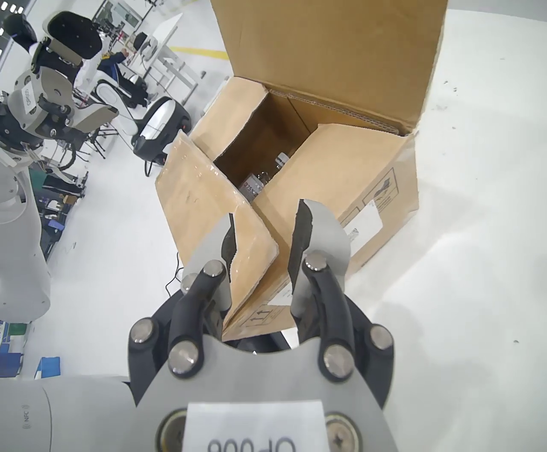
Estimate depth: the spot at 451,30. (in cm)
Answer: 28.0 cm.
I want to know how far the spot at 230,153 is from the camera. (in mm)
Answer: 378 mm.
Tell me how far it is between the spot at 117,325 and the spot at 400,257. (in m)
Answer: 2.379 m.
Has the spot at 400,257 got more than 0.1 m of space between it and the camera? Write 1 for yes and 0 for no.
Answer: 1
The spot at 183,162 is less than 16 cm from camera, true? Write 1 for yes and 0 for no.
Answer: 0
